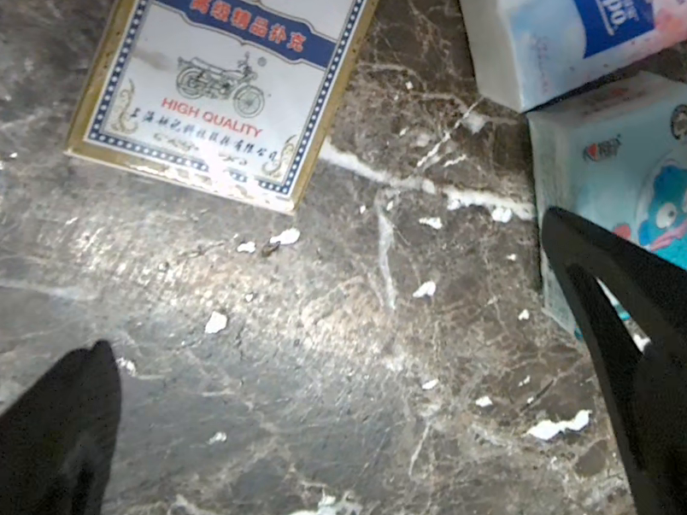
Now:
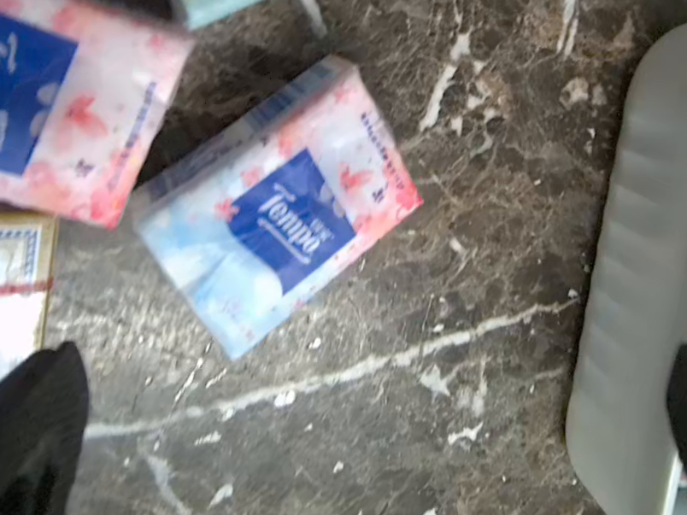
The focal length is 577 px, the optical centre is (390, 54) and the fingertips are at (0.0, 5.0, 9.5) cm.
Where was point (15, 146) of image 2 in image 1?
out of view
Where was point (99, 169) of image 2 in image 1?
out of view
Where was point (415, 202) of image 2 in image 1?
out of view
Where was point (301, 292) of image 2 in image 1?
[597, 63]
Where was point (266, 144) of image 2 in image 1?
out of view
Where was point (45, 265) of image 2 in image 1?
out of view
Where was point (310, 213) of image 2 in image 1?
out of view
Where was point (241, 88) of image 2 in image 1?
out of view
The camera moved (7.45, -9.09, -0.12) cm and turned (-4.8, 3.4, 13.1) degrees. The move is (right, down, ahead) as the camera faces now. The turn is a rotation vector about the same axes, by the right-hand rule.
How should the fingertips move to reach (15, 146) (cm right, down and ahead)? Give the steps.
Same point in image 1: out of view, so can't triangulate
Depth by eye ≈ 13.3 cm
Right of the camera = (x - centre x) · depth / focal length = (15 - 390) · 13.3 / 577 = -8.6 cm
Down from the camera = (y - centre y) · depth / focal length = (146 - 54) · 13.3 / 577 = 2.1 cm
Offset = (right, down, depth) - fingertips = (-8.6, 2.1, 13.3) - (0.0, 5.0, 9.5) = (-8.6, -2.9, 3.8) cm
Would closing now pinch that exact spot? no
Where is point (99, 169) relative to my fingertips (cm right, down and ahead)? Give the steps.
Same point in image 1: out of view, so can't triangulate
Depth by eye ≈ 14.2 cm
Right of the camera = (x - centre x) · depth / focal length = (99 - 390) · 14.2 / 577 = -7.2 cm
Down from the camera = (y - centre y) · depth / focal length = (169 - 54) · 14.2 / 577 = 2.8 cm
Offset = (right, down, depth) - fingertips = (-7.2, 2.8, 14.2) - (0.0, 5.0, 9.5) = (-7.2, -2.2, 4.7) cm
Would closing now pinch that exact spot? no
